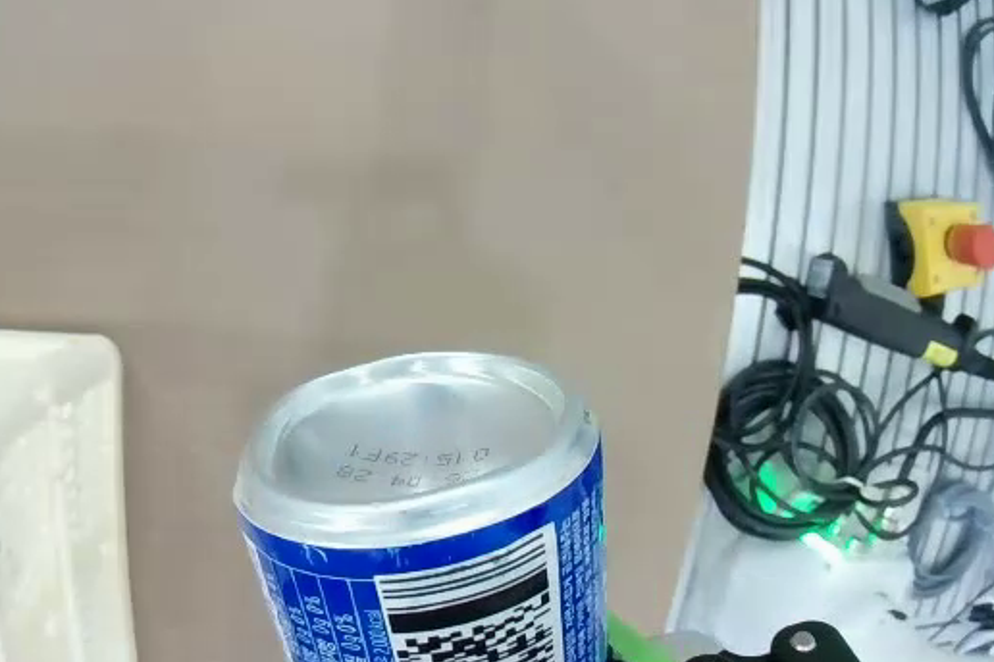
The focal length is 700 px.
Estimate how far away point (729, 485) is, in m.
0.508
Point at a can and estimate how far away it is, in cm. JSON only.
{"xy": [420, 491], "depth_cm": 8.8}
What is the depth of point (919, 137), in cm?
47.7
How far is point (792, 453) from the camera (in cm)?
49.3
